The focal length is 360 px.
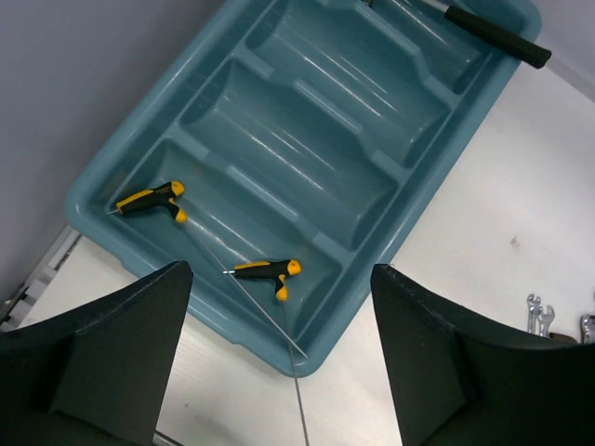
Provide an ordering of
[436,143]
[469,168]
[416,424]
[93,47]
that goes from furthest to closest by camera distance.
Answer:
[469,168] > [436,143] > [93,47] > [416,424]

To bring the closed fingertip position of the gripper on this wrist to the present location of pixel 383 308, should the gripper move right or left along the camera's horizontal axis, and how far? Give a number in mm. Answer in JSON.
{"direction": "right", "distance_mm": 38}

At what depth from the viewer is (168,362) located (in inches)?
5.01

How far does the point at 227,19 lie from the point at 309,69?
12.9 centimetres

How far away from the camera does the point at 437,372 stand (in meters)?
0.083

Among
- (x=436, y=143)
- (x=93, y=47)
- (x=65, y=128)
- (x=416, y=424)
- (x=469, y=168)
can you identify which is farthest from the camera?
(x=469, y=168)

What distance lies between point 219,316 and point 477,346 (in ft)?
1.011

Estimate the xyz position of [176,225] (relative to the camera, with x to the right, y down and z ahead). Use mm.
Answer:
(-139, -4, 430)

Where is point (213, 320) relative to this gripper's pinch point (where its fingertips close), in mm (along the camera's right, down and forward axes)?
(-71, 70, 198)

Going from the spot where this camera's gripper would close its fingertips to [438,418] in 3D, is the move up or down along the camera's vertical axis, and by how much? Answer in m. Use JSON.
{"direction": "down", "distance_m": 0.026}

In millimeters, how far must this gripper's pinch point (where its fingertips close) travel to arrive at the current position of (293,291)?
298

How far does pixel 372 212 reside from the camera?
0.449 metres

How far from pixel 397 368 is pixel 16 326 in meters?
0.464

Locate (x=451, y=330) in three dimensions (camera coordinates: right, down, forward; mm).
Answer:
(35, 22, 79)

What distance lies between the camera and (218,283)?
0.417m

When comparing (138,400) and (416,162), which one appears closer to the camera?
(138,400)

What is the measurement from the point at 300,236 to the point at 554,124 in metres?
0.424

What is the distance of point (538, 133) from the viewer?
20.47 inches

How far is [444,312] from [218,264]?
364 mm

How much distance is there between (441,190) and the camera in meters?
0.491

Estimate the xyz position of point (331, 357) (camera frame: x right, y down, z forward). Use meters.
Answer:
(0.047, 0.160, 0.452)

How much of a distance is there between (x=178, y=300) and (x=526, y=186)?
0.535 m

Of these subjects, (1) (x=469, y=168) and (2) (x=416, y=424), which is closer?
(2) (x=416, y=424)

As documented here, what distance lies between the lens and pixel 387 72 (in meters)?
0.456

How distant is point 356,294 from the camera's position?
1.212ft

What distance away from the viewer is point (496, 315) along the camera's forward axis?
48.8cm
